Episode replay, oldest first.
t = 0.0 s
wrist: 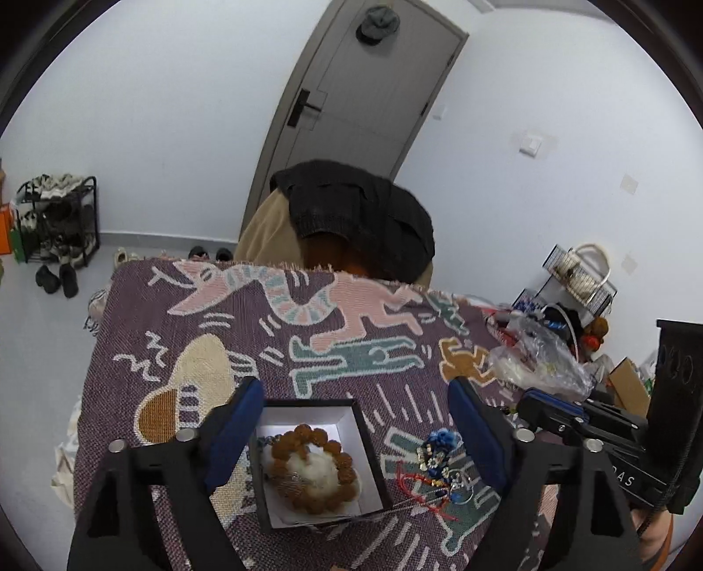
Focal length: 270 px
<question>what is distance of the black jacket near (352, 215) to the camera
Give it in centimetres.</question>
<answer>62.9 cm</answer>
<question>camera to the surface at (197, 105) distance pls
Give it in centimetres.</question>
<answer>94.1 cm</answer>
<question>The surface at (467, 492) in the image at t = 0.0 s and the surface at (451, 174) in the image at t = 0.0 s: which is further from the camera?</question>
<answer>the surface at (451, 174) in the image at t = 0.0 s</answer>
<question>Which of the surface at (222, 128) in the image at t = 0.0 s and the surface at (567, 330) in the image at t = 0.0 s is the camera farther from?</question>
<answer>the surface at (222, 128) in the image at t = 0.0 s</answer>
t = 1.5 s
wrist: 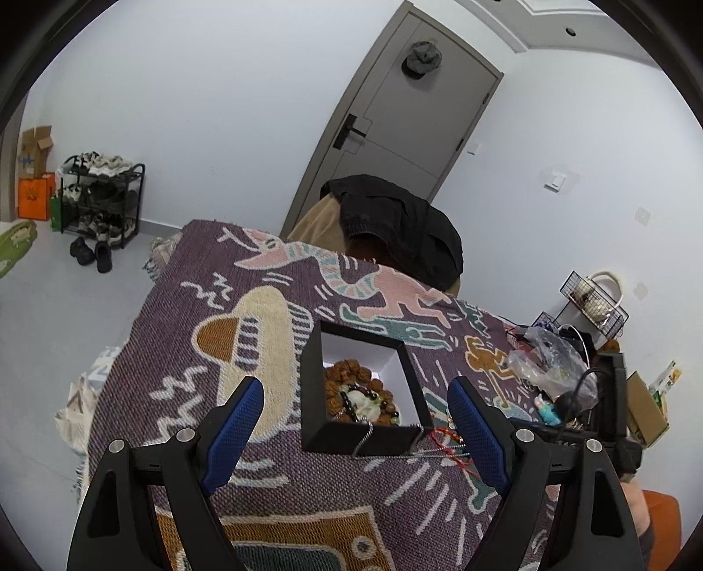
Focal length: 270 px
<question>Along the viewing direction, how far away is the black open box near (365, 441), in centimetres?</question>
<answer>20.7 cm</answer>
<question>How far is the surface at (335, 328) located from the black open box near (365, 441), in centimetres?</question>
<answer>11.8 cm</answer>
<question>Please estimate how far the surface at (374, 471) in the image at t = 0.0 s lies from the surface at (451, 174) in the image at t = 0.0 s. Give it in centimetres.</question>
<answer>146.1 cm</answer>
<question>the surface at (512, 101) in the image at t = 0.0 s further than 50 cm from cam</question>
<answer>yes</answer>
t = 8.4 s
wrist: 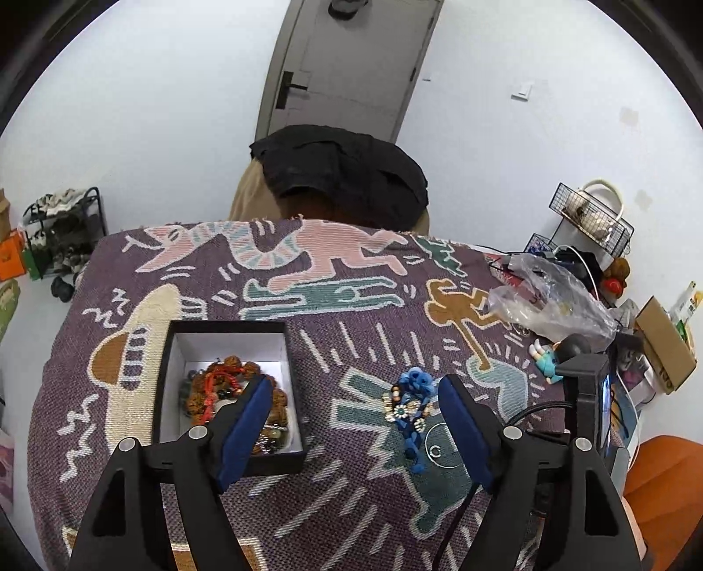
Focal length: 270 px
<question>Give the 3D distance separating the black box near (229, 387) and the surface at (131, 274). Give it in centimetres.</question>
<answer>25.1 cm</answer>
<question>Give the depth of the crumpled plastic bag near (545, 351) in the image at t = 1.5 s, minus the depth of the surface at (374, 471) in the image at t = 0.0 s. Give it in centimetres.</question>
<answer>31.6 cm</answer>
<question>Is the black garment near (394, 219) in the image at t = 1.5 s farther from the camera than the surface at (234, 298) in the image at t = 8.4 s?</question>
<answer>yes</answer>
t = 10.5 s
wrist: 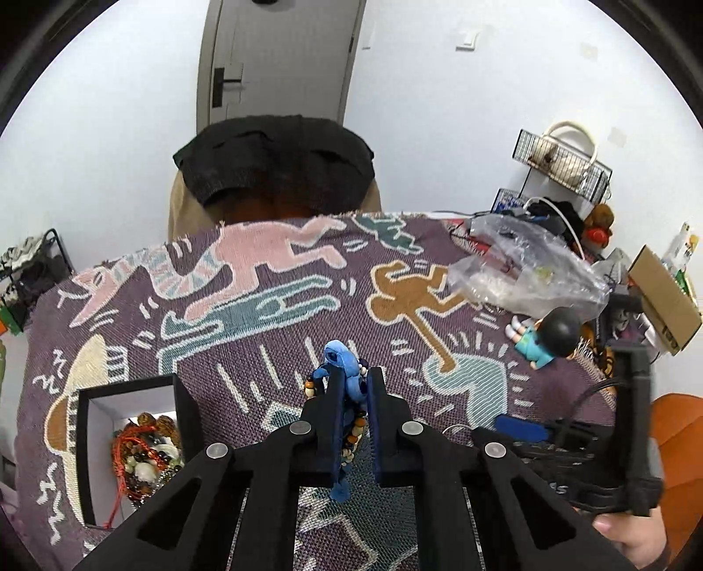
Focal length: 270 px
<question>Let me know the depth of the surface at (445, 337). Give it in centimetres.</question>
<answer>31.7 cm</answer>
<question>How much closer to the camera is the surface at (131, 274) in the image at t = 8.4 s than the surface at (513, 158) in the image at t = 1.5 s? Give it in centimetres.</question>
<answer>88.1 cm</answer>
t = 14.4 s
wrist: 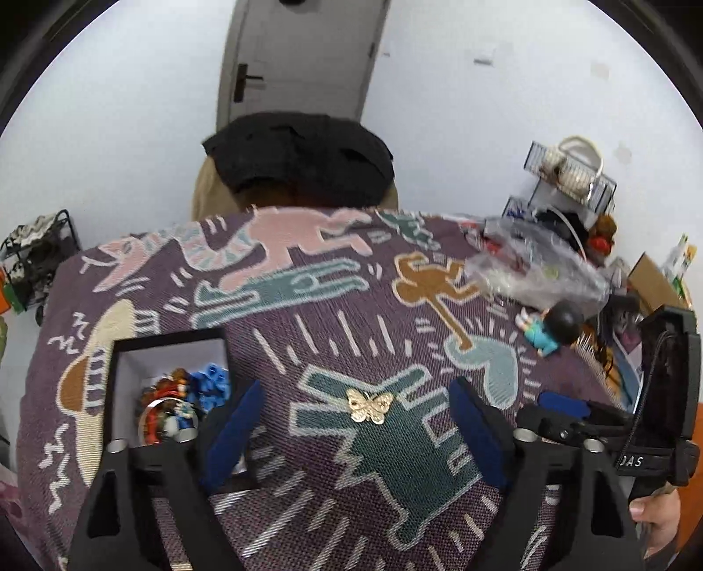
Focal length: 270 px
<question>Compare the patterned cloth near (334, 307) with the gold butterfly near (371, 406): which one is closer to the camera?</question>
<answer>the gold butterfly</answer>
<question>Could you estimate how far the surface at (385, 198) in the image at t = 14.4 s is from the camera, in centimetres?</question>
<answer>65.6 cm</answer>
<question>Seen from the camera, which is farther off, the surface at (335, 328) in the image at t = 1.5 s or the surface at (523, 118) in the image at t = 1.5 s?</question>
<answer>the surface at (523, 118) in the image at t = 1.5 s</answer>
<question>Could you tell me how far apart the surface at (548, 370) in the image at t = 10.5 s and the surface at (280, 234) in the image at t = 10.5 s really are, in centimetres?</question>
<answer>43.9 cm</answer>
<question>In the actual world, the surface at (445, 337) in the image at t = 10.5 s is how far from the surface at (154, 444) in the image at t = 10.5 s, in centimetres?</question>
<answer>32.8 cm</answer>
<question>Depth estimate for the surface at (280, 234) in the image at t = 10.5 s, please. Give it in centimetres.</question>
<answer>39.0 cm</answer>
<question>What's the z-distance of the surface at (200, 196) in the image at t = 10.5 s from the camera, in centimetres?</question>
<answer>43.7 cm</answer>
